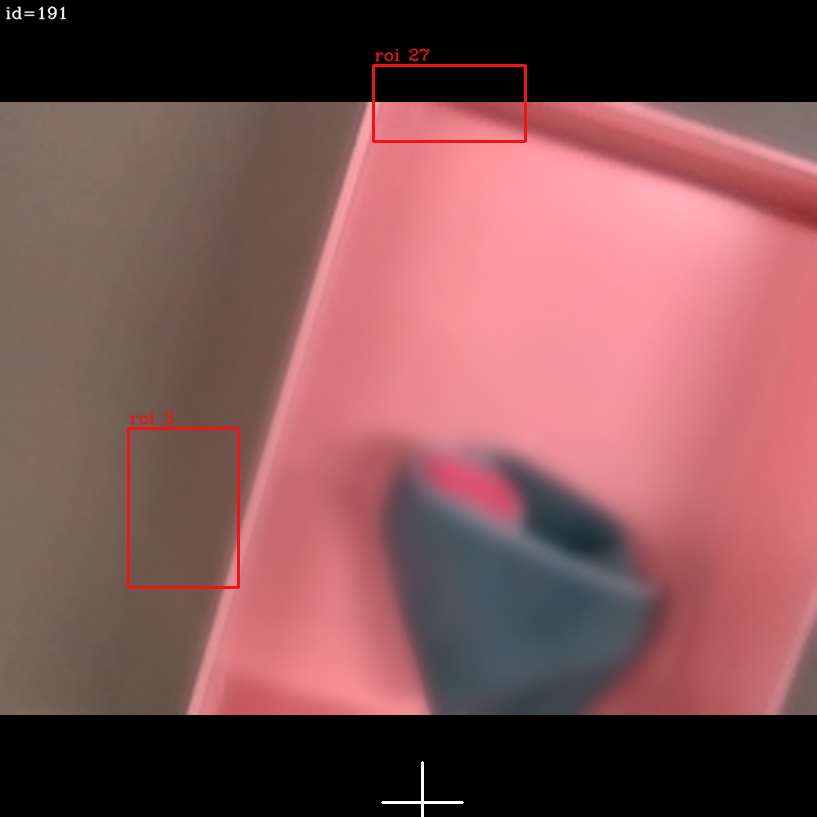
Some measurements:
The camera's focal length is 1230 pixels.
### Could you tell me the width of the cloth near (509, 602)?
13.3 centimeters

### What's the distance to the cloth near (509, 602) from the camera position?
55.1 centimeters

